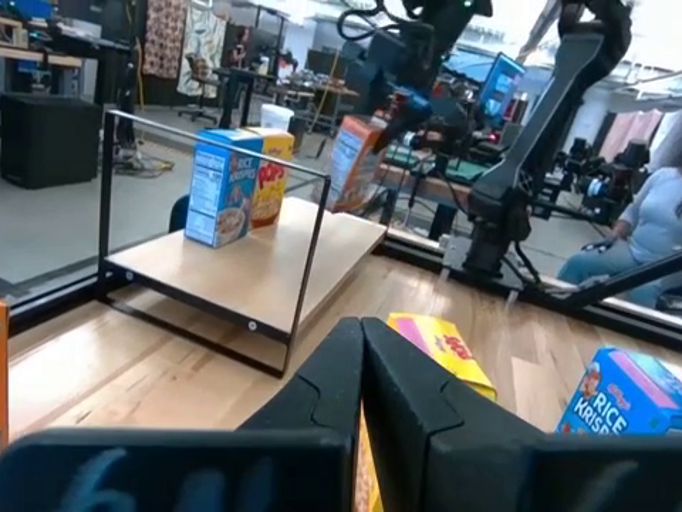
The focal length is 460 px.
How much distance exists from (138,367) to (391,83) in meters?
0.432

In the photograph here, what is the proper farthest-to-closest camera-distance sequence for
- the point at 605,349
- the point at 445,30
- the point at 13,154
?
the point at 13,154, the point at 445,30, the point at 605,349

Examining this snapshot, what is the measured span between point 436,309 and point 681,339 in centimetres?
37.7

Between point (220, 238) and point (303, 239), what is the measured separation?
12.7 centimetres

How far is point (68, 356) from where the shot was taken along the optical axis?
34.8 centimetres

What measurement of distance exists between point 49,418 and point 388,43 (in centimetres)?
49.2

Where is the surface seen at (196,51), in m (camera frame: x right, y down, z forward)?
(-1.166, -1.646, 3.670)

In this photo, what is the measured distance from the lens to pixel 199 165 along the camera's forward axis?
1.581 ft

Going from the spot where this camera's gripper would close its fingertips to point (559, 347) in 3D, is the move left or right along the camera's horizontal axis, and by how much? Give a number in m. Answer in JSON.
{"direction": "right", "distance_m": 0.270}

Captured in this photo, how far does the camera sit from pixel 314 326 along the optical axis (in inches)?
19.33

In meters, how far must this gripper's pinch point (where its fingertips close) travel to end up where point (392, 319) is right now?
0.162

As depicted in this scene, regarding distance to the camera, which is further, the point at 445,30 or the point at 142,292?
the point at 445,30

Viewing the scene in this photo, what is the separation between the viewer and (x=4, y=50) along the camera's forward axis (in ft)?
9.049

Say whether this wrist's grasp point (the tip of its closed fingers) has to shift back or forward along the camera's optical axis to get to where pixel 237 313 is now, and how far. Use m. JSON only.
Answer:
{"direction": "forward", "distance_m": 0.279}

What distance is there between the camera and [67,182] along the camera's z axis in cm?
318.7

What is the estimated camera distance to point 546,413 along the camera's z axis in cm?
44.3

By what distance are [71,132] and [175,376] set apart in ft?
10.982

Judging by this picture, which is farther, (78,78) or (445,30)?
(78,78)

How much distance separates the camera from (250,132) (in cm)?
52.6

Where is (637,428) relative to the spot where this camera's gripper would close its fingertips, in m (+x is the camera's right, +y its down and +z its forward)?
(0.159, 0.076, 0.150)

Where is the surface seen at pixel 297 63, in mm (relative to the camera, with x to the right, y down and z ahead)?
(-372, -1637, 3909)

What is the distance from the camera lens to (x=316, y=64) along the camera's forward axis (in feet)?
12.807

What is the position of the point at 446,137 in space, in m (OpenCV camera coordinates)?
(0.416, -0.469, 1.841)

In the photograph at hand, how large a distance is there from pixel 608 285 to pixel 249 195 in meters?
0.534

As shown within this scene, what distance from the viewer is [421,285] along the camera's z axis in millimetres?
677

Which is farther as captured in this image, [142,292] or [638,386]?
[142,292]

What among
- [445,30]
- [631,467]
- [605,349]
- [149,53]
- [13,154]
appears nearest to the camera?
[631,467]
